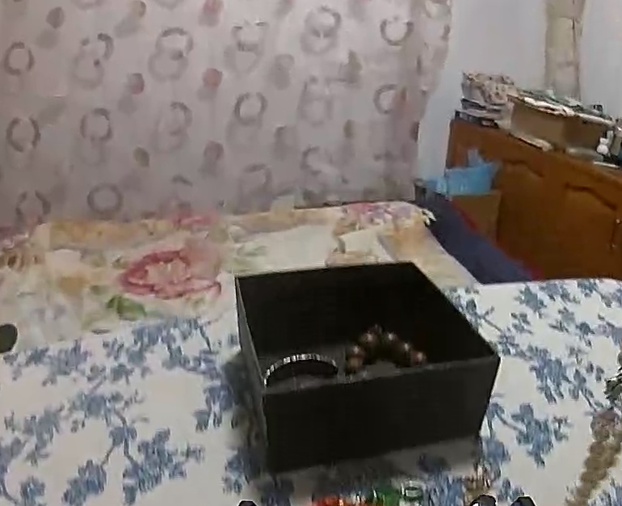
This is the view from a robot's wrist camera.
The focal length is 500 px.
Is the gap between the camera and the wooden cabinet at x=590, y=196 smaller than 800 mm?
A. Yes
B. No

B

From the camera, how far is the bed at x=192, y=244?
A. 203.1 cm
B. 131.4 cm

B

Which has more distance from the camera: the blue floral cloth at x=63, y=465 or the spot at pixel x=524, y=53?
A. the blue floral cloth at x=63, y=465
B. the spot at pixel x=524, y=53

B

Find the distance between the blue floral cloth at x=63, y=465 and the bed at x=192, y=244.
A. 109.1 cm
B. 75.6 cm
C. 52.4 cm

A

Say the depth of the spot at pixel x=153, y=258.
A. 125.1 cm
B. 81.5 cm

A

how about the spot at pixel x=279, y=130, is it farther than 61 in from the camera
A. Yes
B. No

A

